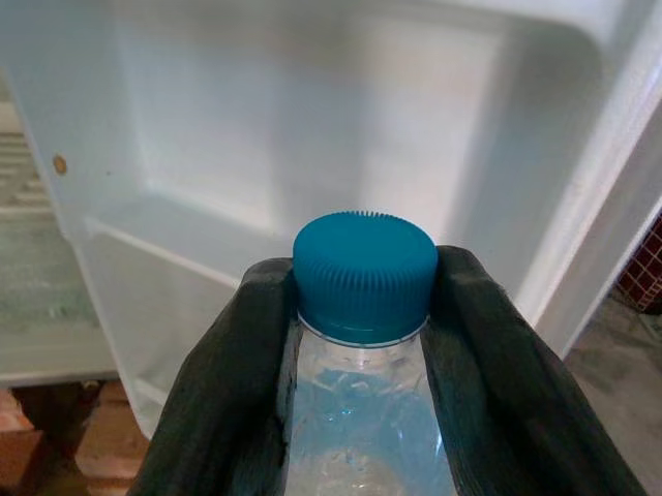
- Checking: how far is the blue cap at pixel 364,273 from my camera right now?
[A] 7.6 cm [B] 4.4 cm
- [A]
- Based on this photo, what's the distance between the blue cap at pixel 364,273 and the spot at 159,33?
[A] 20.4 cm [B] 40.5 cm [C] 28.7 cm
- [C]
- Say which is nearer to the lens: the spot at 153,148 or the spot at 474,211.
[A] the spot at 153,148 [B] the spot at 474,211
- [B]
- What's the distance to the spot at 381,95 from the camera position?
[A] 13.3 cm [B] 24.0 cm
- [B]
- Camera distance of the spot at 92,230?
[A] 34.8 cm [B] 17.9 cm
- [A]
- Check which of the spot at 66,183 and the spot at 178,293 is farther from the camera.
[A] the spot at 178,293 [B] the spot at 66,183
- [A]
